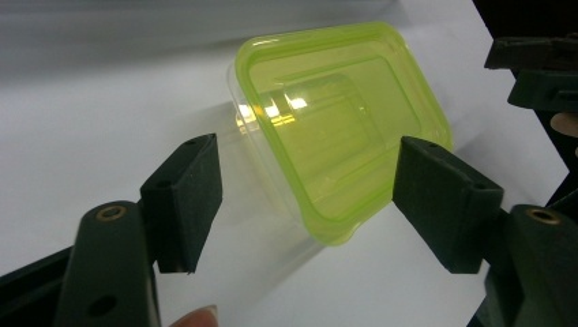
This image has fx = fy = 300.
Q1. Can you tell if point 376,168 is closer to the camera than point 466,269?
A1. no

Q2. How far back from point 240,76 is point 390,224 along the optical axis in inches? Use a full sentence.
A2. From the viewpoint, point 390,224 is farther than point 240,76 by approximately 3.5 inches.

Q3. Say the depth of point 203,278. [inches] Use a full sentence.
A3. In this image, the depth of point 203,278 is roughly 6.1 inches.

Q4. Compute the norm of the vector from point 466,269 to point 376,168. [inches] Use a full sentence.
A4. The actual distance between point 466,269 and point 376,168 is close to 6.4 inches.

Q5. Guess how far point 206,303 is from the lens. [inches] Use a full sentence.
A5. The camera is separated from point 206,303 by 5.9 inches.

